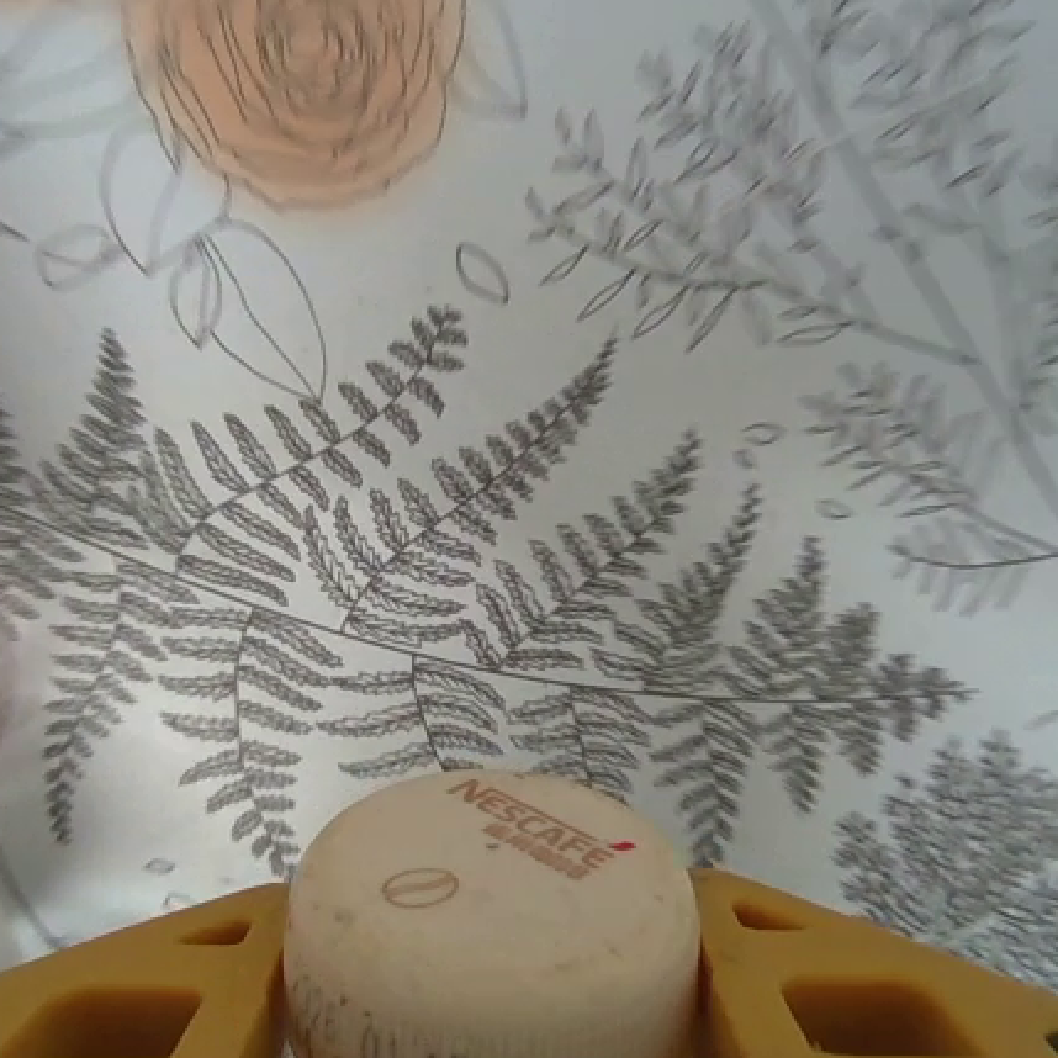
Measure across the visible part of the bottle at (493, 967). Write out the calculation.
Physical span ≈ 3.1 cm
Opposite edges: (284, 967), (696, 967)
Apparent span = 696 − 284 = 412 px
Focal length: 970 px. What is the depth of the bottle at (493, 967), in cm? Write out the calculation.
Distance from the camera = focal length × physical span ÷ apparent span = 970 × 3.1 ÷ 412 = 7.3 cm
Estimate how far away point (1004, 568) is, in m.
0.151
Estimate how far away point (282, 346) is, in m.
0.131
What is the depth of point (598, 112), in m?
0.125
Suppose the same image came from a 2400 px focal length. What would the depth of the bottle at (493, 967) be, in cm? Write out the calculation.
Distance from the camera = focal length × physical span ÷ apparent span = 2400 × 3.1 ÷ 412 = 18.1 cm
